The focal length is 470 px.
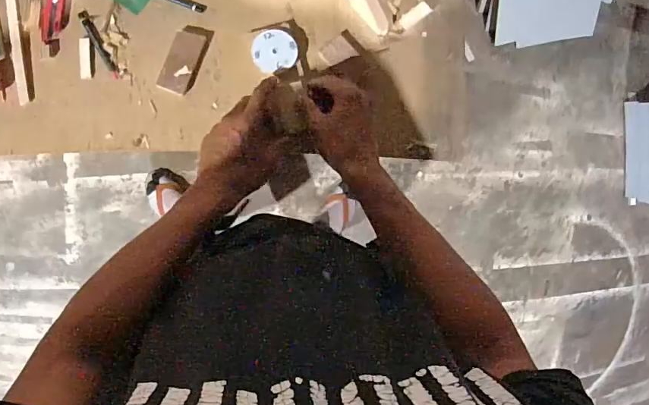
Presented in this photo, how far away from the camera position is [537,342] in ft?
5.446

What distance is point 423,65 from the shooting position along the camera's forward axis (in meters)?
0.624

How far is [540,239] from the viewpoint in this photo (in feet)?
5.241

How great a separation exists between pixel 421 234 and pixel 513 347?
145 millimetres

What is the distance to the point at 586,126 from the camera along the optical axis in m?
1.642

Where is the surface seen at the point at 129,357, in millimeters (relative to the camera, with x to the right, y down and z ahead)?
(-129, 104, 281)

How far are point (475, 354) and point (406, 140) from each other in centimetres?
35.0

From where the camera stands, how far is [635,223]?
1.652 metres

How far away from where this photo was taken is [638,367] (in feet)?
6.164

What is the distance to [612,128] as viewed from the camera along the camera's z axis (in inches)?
66.98

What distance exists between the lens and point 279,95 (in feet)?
1.792

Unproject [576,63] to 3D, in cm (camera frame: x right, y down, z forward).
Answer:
(97.3, -53.4, 154.5)

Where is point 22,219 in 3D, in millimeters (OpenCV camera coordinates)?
(-1002, 44, 1324)

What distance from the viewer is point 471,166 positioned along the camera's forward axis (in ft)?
4.928
